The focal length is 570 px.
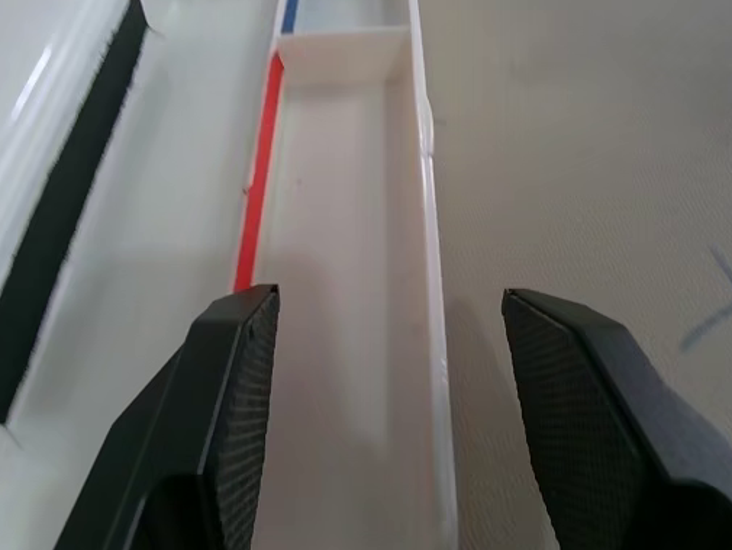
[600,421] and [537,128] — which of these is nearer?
[600,421]

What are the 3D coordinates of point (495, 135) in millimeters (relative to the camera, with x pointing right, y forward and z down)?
(32, 144, -35)

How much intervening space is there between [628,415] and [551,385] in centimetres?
1.9

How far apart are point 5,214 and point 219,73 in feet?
0.241

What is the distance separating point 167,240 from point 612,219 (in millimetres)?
100

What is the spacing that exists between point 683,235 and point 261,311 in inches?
3.75

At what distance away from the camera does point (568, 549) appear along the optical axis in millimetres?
76

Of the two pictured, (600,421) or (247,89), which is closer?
(600,421)

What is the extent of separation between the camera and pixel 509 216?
129 millimetres

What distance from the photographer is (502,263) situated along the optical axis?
0.122 meters

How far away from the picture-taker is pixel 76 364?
0.114m

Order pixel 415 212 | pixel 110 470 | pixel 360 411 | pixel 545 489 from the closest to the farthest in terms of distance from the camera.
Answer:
pixel 110 470, pixel 545 489, pixel 360 411, pixel 415 212

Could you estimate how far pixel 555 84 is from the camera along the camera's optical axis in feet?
0.505

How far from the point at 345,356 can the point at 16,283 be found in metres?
0.067

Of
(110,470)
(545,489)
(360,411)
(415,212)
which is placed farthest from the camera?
(415,212)

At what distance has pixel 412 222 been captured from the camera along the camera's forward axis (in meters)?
0.129

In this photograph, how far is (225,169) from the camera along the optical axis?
5.52 inches

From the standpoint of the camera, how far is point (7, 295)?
0.110 meters

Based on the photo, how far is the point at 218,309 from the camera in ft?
0.273

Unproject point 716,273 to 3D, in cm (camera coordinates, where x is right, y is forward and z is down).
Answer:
(7.3, 12.1, 0.0)

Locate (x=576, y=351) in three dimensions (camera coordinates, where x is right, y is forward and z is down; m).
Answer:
(0.027, 0.075, 0.010)

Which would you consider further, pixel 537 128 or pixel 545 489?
pixel 537 128

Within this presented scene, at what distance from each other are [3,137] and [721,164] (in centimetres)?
15.9
